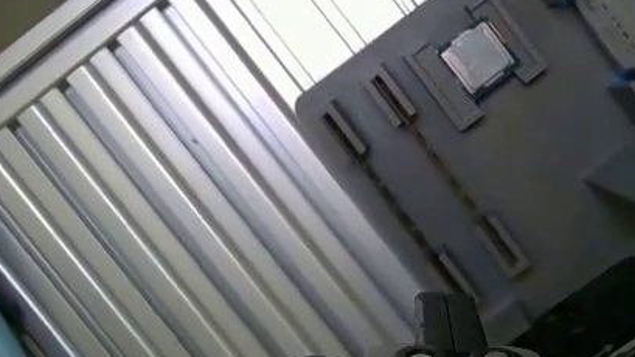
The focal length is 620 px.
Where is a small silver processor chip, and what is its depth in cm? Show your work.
Pixel: (478, 58)
Edge pixels: (454, 75), (502, 40)
Span in the image = √((502 - 454)² + (75 - 40)²) = 59 px
Real span ≈ 3.4 cm
Distance = focal length × real span / span in the image = 620 × 3.4 / 59 = 35.7 cm
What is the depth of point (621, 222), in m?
0.37
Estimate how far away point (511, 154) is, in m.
0.37
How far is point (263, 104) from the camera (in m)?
0.38
